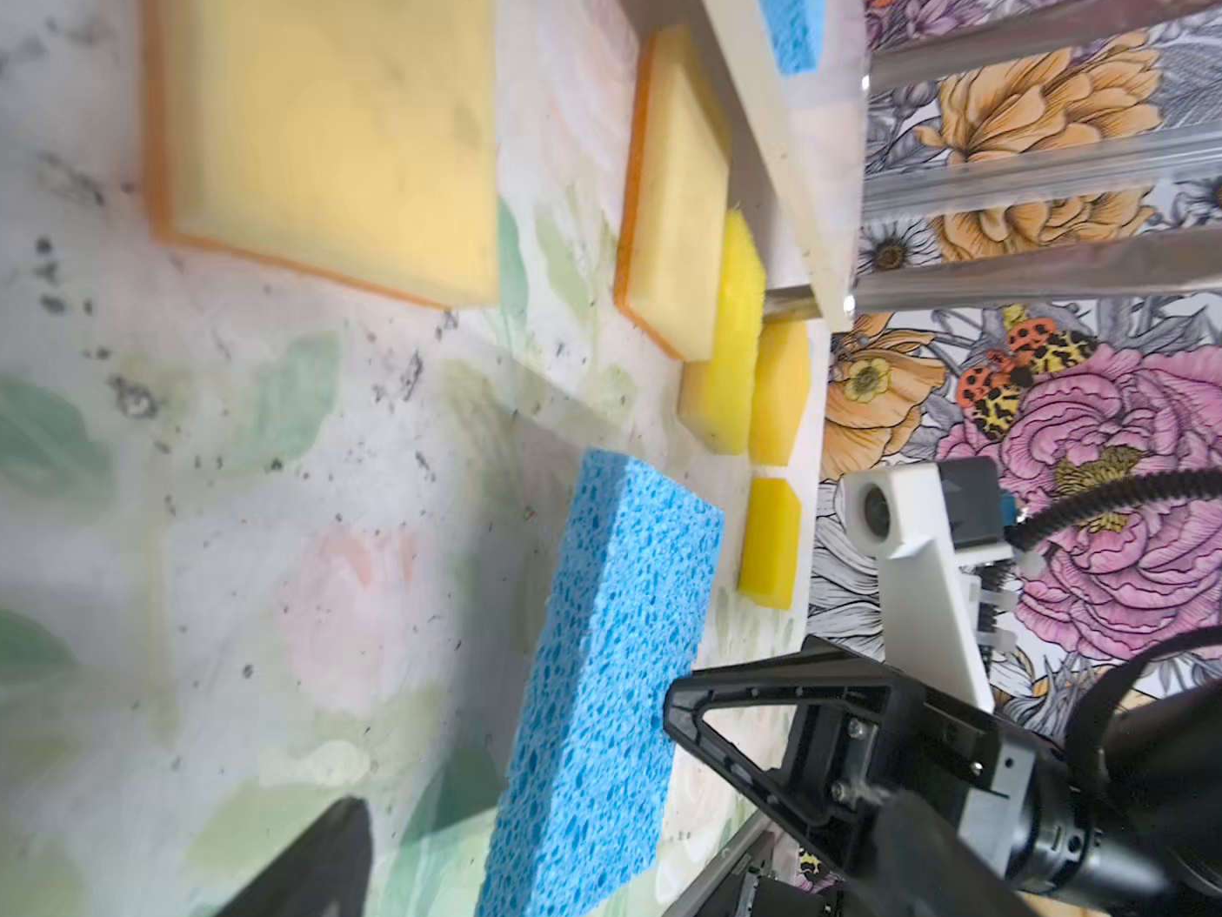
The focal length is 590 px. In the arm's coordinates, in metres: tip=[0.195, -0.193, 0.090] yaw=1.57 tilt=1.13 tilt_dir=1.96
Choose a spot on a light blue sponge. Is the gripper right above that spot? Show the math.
Light blue sponge: at (576, 832)
Where the gripper would land: (293, 724)
Error right in the picture ≈ 0.050 m
Error up in the picture ≈ -0.042 m
Picture right, in the arm's axes = (cos(yaw), sin(yaw)) = (cos(1.57), sin(1.57)) = (0.001, 1.000)
Picture up, in the arm's axes = (-sin(yaw), cos(yaw)) = (-1.000, 0.001)
Move = error right × picture right + error up × picture up = 0.050 × (0.001, 1.000) + (-0.042) × (-1.000, 0.001) = (0.042, 0.050) m
Goal = tip + move = (0.195, -0.193) + (0.042, 0.050) = (0.237, -0.143) m
Distance to move = √(0.042² + 0.050²) = 0.065 m
Lined up (within 0.02 m)? 0.065 ≥ 0.02, so no
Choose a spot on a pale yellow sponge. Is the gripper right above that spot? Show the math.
Pale yellow sponge: at (669, 266)
Where the gripper would land: (293, 724)
Error right in the picture ≈ 0.160 m
Error up in the picture ≈ 0.125 m
Picture right, in the arm's axes = (cos(yaw), sin(yaw)) = (cos(1.57), sin(1.57)) = (0.001, 1.000)
Picture up, in the arm's axes = (-sin(yaw), cos(yaw)) = (-1.000, 0.001)
Move = error right × picture right + error up × picture up = 0.160 × (0.001, 1.000) + 0.125 × (-1.000, 0.001) = (-0.125, 0.160) m
Goal = tip + move = (0.195, -0.193) + (-0.125, 0.160) = (0.070, -0.033) m
Distance to move = √((-0.125)² + 0.160²) = 0.203 m
Lined up (within 0.02 m)? 0.203 ≥ 0.02, so no
